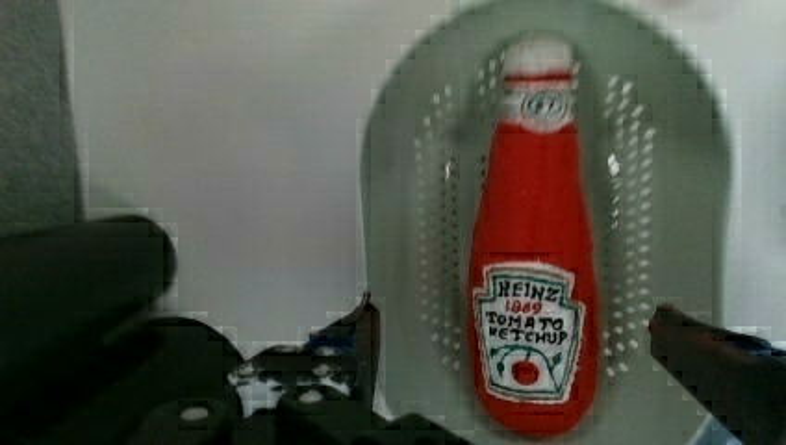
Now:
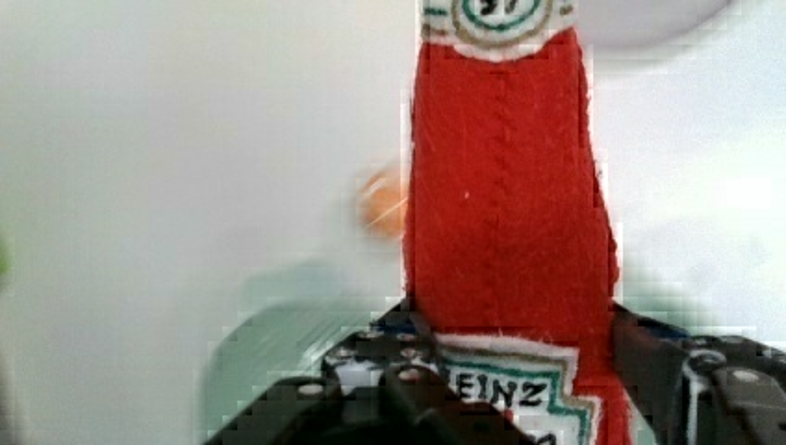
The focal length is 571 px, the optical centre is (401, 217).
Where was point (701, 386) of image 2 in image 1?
on the gripper
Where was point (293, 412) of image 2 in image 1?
on the gripper
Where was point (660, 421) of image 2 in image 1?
on the gripper
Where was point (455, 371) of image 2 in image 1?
moved
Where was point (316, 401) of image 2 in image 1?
on the gripper
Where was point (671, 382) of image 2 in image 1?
on the gripper
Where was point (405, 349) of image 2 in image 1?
on the gripper
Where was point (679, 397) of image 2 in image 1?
on the gripper
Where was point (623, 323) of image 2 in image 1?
on the gripper
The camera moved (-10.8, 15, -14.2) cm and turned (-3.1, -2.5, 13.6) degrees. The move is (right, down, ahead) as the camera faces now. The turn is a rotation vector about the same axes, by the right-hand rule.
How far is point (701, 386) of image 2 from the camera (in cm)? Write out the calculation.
Same point in image 1: it moves with the camera, so can't triangulate
Estimated depth ≈ 11.5 cm
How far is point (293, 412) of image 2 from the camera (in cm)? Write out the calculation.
Same point in image 1: it moves with the camera, so can't triangulate
Estimated depth ≈ 9.7 cm
